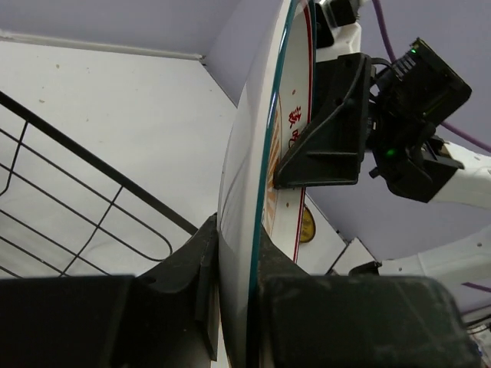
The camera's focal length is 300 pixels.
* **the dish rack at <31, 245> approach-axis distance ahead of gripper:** 92 millimeters
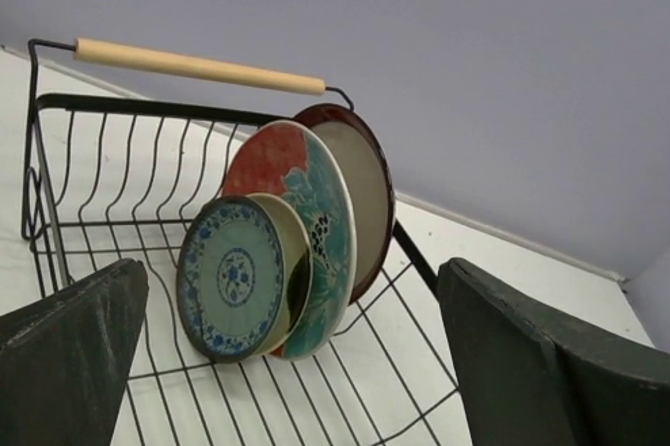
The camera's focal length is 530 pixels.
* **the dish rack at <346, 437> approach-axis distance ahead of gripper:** 64 millimeters
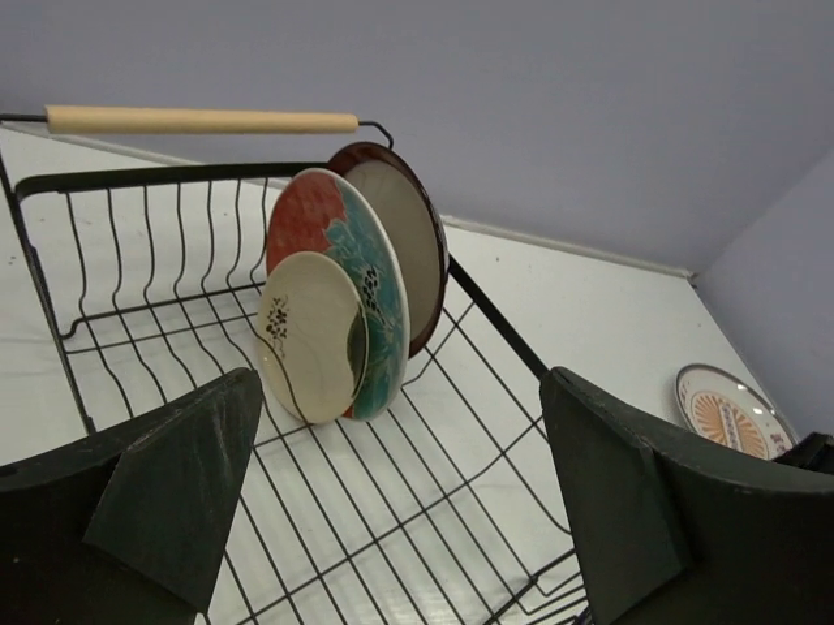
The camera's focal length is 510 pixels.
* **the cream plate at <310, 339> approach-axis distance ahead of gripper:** 192 millimeters
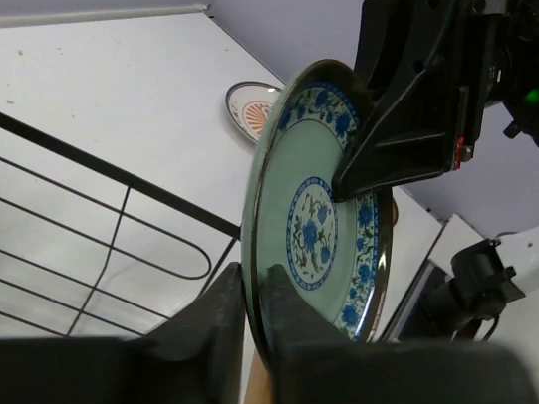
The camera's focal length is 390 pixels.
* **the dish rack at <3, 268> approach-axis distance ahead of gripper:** 117 millimeters
